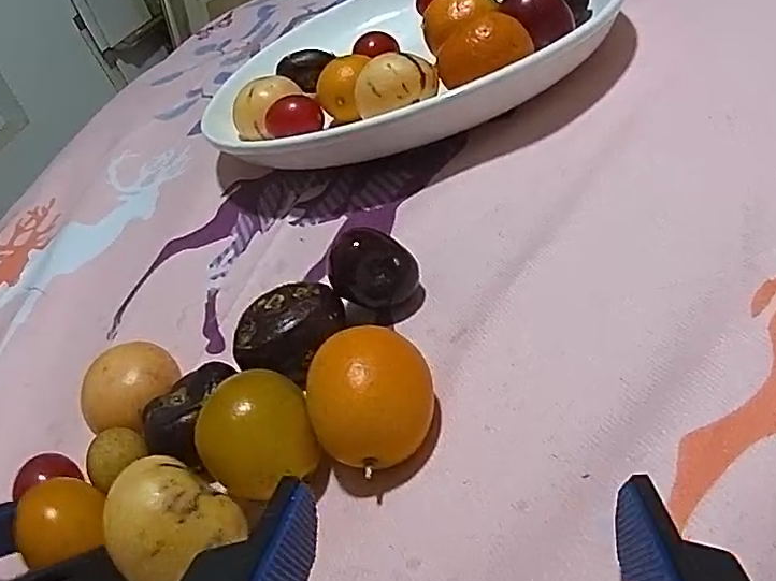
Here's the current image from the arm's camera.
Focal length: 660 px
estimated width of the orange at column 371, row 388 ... 34 mm
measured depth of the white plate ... 444 mm
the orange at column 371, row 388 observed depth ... 172 mm
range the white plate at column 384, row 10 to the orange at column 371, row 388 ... 369 mm
